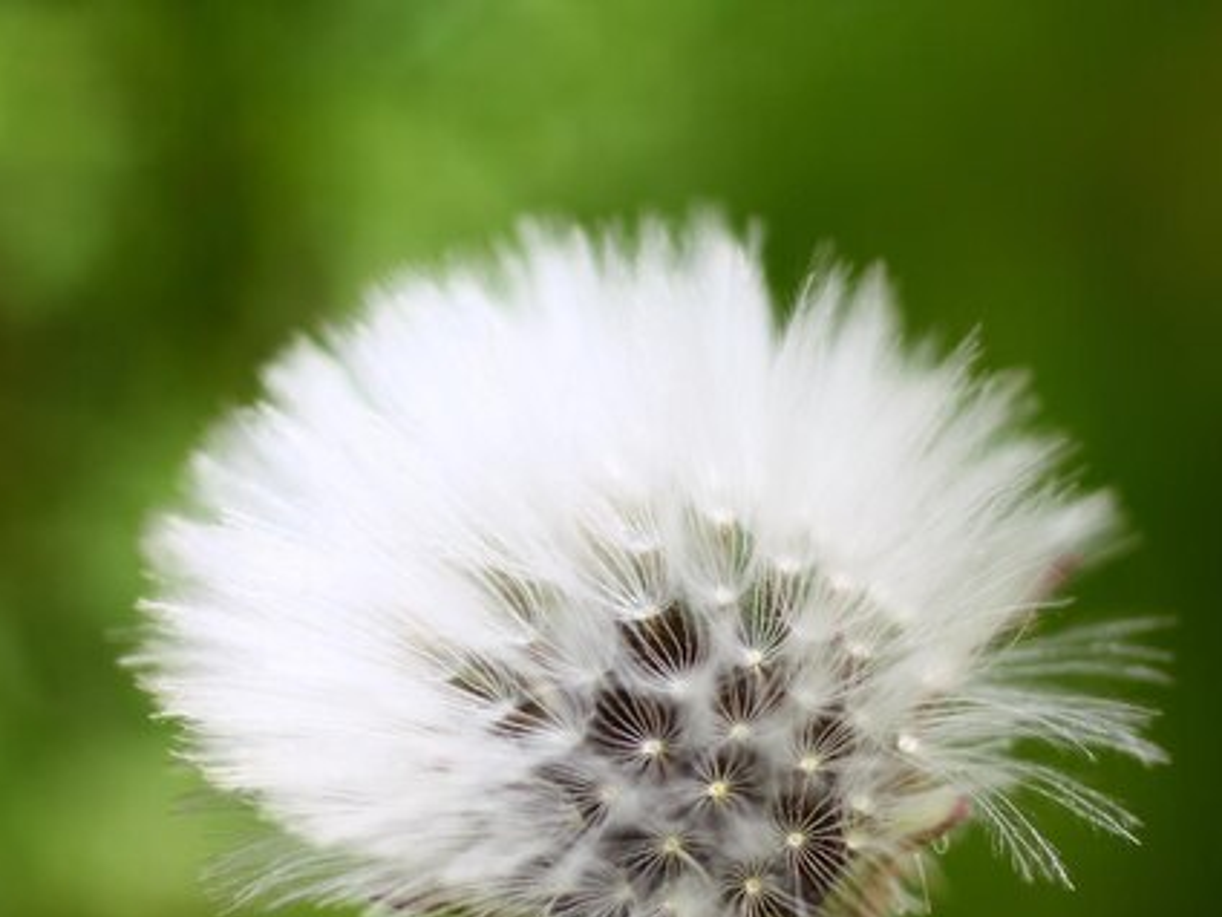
Question: How far is the spot at x=427, y=670 away from the dandelion seed at x=635, y=630? Answer in a sentence.
Answer: They're about 0.7 centimetres apart.

Question: How far does the camera sit from the spot at x=949, y=627? Answer in a sentence.
Answer: That's 11.0 centimetres.

Question: Compute the norm of the vector from the spot at x=949, y=627 to the spot at x=785, y=863. Tell me briefly.
Answer: Estimated: 1.0 centimetres.

Question: I'd like the distance from the camera to the spot at x=670, y=846. Tell me briefly.
Answer: Approximately 10.9 centimetres.

Question: is the dandelion seed at x=635, y=630 closer than 6 centimetres to the camera
Answer: no

Question: Find the depth of the spot at x=785, y=863. Tell me briefly.
Answer: Approximately 10.9 centimetres.

Question: Guess how far the spot at x=427, y=670 is from the lens. Answer in a sentence.
Answer: The spot at x=427, y=670 sits about 11.0 centimetres away.

